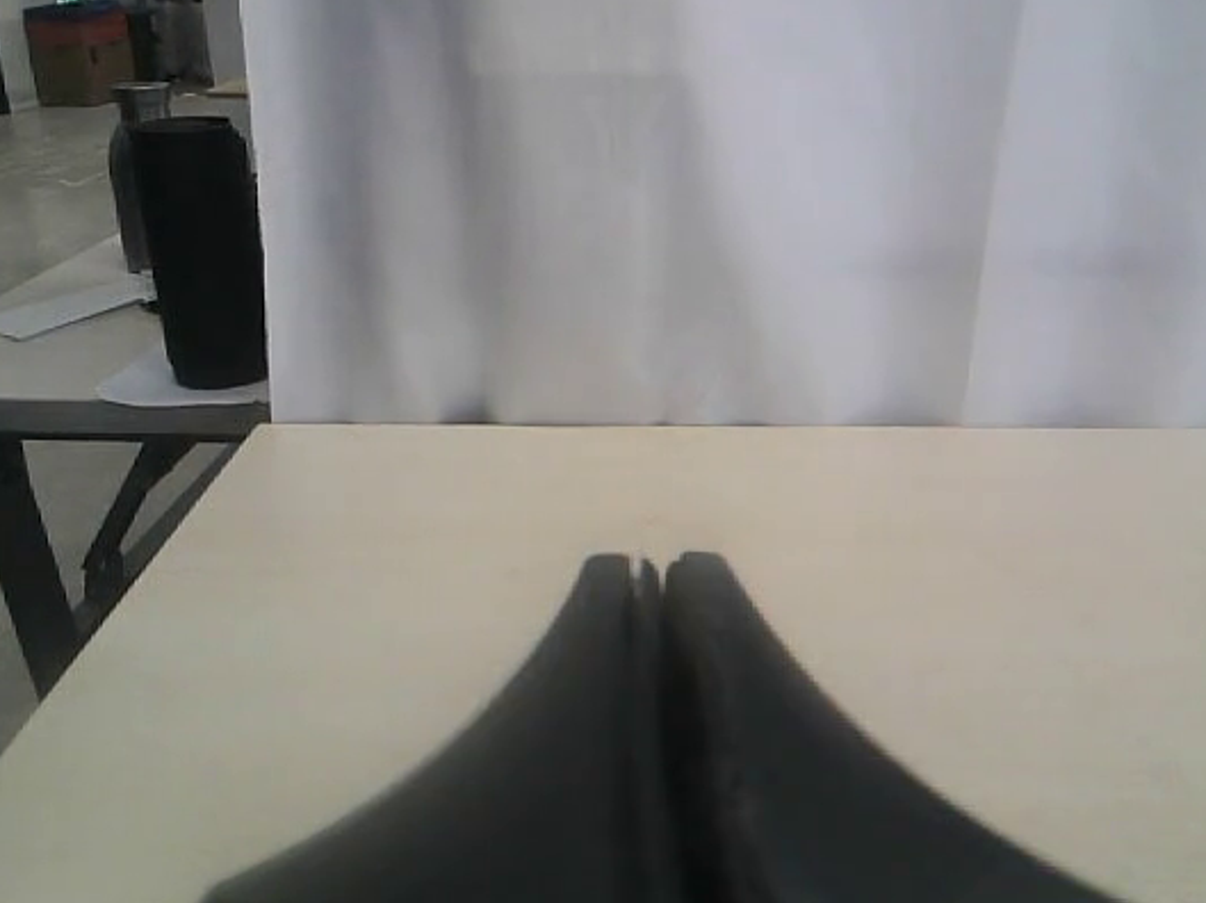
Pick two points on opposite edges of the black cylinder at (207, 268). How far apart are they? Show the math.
Physical size ≈ 17.6 cm
Edges: (186, 118), (224, 387)
Apparent size = √((224 − 186)² + (387 − 118)²) = 272 px
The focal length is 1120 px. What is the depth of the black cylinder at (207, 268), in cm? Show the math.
Depth = focal length × physical size / apparent size = 1120 × 17.6 / 272 = 72.5 cm
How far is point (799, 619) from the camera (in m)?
0.521
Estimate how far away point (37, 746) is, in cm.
43.8
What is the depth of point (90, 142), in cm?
390.1
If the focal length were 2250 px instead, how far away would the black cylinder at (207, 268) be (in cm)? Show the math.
Depth = focal length × physical size / apparent size = 2250 × 17.6 / 272 = 145.6 cm
